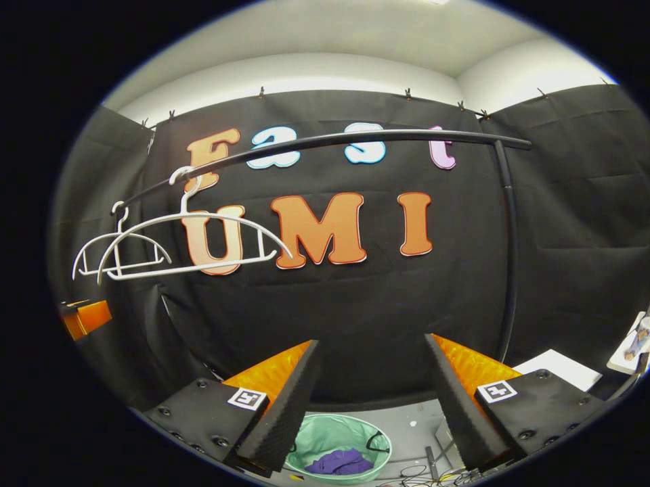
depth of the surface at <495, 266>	35 inches
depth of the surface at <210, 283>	36 inches
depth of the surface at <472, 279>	35 inches
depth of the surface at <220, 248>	35 inches
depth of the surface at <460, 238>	35 inches
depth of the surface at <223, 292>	36 inches
